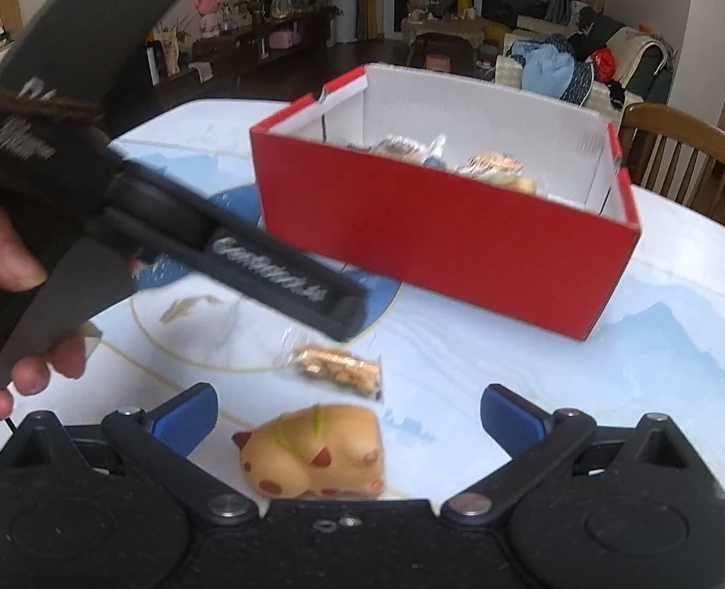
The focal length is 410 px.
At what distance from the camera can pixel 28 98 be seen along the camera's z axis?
6.7 cm

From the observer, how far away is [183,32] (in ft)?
7.659

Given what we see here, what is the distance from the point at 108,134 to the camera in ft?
6.341

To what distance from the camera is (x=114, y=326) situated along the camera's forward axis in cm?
28.6

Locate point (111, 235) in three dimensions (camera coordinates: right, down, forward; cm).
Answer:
(-7.6, -1.8, 10.6)

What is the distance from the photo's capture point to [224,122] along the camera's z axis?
1.857ft

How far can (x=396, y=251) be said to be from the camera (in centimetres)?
30.0

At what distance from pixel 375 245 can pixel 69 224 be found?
22.8 centimetres

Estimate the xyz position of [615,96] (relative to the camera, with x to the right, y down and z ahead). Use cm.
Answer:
(110.3, -85.6, 137.3)

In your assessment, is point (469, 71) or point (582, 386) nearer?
point (582, 386)

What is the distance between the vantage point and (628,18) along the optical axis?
1892 mm

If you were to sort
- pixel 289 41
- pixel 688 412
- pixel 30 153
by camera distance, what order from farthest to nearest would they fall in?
pixel 289 41, pixel 688 412, pixel 30 153

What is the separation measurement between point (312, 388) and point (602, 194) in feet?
0.959

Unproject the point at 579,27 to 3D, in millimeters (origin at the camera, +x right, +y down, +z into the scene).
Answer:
(1636, -1982, 2250)

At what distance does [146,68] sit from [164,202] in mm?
2613

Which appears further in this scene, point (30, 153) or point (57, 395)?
point (57, 395)

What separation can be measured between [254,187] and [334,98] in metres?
0.131

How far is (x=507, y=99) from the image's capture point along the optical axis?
370 millimetres

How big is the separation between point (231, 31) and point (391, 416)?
352.7cm

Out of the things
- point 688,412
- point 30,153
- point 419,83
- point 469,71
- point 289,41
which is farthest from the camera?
point 289,41

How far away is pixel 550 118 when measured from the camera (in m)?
0.360

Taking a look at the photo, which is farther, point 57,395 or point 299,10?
point 299,10

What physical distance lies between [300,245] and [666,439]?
0.309 m
